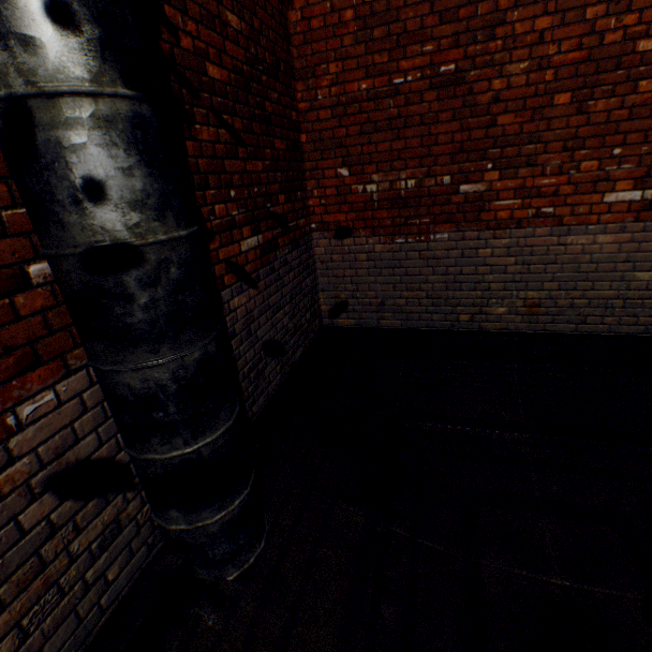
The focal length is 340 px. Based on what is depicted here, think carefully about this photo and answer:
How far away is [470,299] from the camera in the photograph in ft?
13.5

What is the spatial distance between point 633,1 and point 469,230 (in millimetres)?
2064

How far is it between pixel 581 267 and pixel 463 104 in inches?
81.8

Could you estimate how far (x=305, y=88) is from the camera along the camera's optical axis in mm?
3743

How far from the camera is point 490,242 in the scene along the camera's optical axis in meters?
3.81

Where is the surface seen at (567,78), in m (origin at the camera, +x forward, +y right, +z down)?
(3.11, 2.17, -2.22)

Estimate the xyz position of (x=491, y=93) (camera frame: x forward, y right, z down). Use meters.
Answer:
(3.30, 1.58, -2.22)

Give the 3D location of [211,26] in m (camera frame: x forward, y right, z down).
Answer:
(2.35, -0.78, -2.04)

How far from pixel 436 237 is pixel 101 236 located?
3.48 meters

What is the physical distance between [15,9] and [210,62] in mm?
1591

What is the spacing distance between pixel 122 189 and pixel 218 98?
5.30 feet

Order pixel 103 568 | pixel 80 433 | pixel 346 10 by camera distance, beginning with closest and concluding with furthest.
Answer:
1. pixel 80 433
2. pixel 103 568
3. pixel 346 10

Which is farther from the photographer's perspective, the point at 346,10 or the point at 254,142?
the point at 346,10

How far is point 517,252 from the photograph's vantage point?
149 inches

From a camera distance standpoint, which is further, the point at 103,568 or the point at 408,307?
the point at 408,307

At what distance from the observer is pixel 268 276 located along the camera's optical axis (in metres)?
3.23

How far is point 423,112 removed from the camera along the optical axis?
11.5 ft

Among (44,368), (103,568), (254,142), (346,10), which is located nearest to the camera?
(44,368)

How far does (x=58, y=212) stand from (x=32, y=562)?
139 centimetres

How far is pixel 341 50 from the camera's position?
3514mm

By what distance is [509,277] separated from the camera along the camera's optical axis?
3.89 meters

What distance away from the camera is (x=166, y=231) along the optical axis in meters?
1.41

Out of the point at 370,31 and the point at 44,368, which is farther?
the point at 370,31
